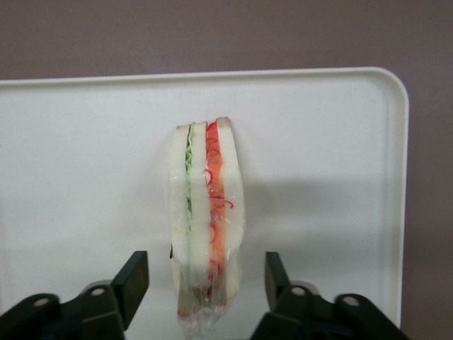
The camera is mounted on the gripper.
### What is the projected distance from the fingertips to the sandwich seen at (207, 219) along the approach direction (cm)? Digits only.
1.6

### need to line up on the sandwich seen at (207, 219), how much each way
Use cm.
0.1 to the left, 2.1 up

